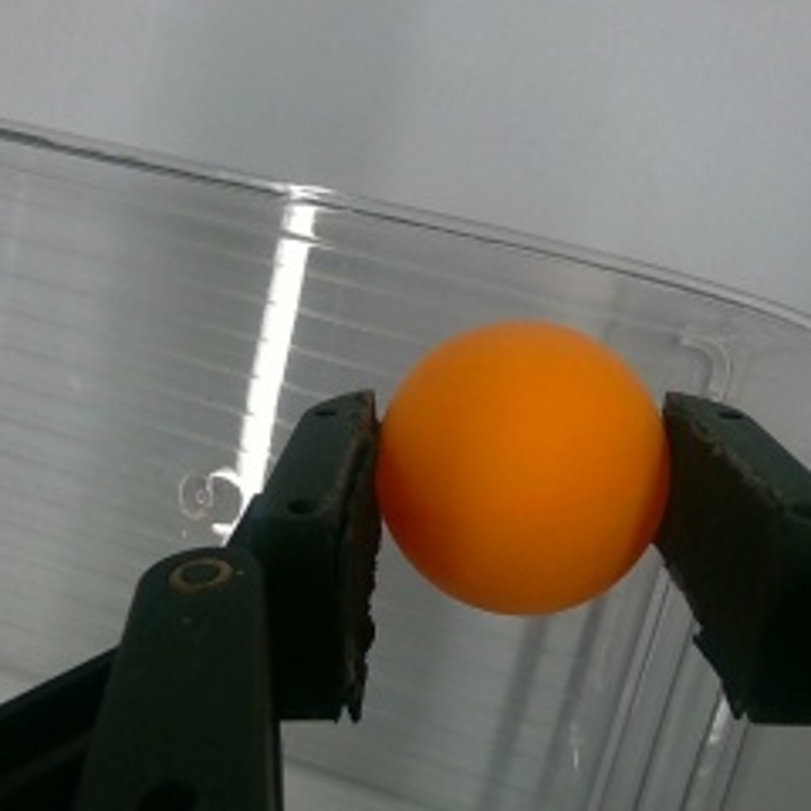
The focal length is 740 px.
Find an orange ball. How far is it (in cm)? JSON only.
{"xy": [522, 464], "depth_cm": 7.8}
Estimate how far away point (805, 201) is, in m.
0.183
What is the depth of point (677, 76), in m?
0.183
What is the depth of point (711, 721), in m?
0.203
